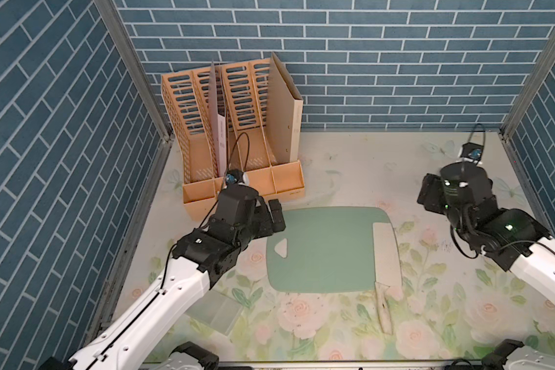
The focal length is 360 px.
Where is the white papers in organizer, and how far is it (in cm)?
(218, 122), 86.1 cm
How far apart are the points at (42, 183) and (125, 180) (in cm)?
31.8
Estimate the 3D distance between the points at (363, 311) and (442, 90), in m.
0.708
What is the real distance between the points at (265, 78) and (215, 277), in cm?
69.9
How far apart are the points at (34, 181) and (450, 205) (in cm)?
78.1
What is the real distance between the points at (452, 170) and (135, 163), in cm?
92.6
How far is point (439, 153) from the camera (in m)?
1.183
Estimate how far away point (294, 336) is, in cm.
82.0
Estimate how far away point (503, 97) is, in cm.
117.1
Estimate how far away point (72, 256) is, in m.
0.806
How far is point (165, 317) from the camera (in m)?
0.477
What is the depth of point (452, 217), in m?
0.610
